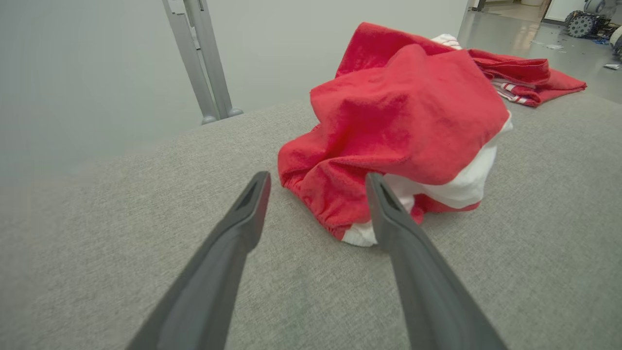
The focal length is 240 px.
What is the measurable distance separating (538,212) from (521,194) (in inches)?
0.74

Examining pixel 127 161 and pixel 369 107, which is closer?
pixel 369 107

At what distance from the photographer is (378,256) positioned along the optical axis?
161 millimetres

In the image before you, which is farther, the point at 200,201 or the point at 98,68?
the point at 98,68

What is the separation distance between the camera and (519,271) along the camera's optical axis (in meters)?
0.153

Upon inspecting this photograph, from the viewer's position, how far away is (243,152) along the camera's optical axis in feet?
0.838

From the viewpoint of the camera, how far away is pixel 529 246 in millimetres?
165

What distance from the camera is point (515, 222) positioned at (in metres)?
0.180

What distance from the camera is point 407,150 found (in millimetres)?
126

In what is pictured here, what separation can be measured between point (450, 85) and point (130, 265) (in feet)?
0.807

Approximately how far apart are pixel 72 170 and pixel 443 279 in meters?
0.355

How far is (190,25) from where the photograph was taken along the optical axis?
1.593 ft

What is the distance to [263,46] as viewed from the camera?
1.916ft

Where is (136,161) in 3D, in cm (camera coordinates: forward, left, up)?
(25.6, 19.2, 0.8)

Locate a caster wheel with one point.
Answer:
(580, 24)

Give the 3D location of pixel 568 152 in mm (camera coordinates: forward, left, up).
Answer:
(249, -286, 17)

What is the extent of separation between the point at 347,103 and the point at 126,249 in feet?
0.616

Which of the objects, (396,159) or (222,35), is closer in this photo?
(396,159)
